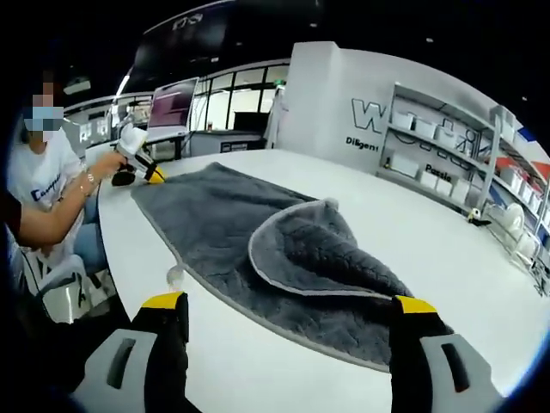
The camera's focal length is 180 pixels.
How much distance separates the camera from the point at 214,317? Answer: 15.5 cm
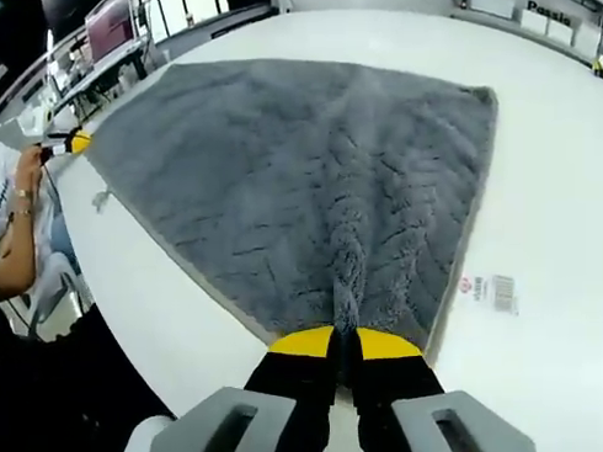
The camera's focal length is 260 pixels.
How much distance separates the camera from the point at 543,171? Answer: 15.3 cm
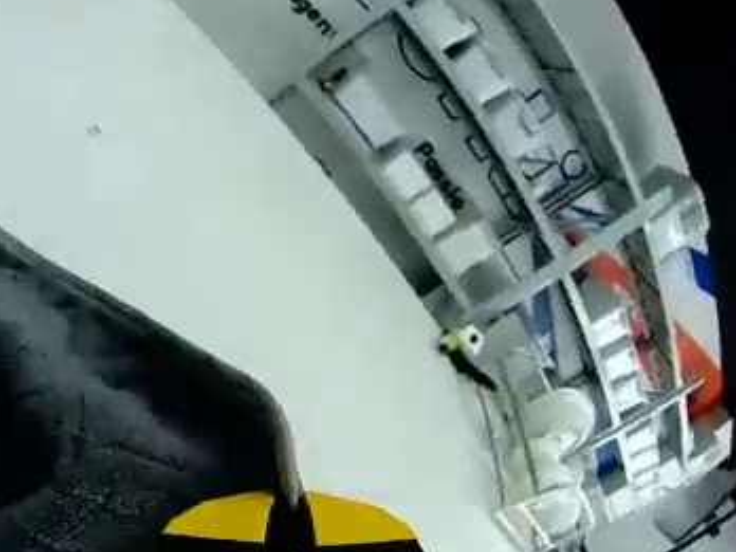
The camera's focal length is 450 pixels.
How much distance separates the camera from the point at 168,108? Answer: 61.9 cm
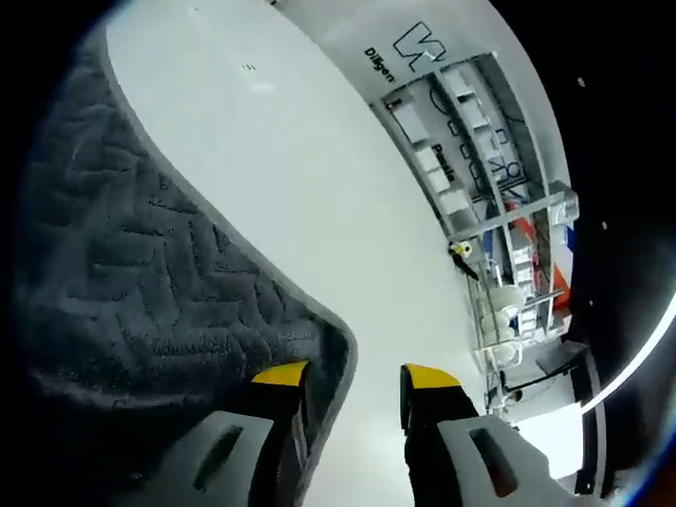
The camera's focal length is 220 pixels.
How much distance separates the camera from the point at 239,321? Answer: 9.7 cm
